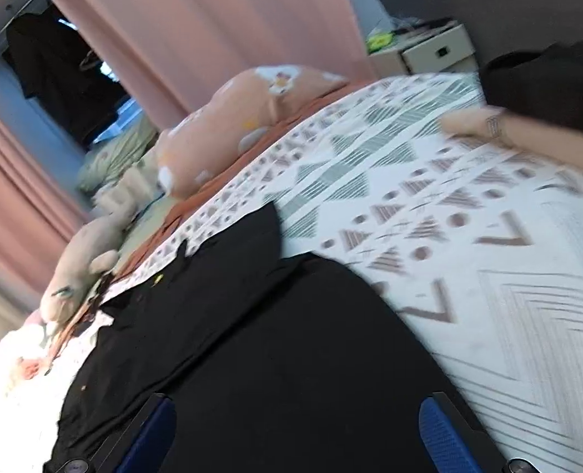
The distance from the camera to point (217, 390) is 0.277 m.
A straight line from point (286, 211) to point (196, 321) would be 0.216 m long.
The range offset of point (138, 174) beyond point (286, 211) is 1.056 m.
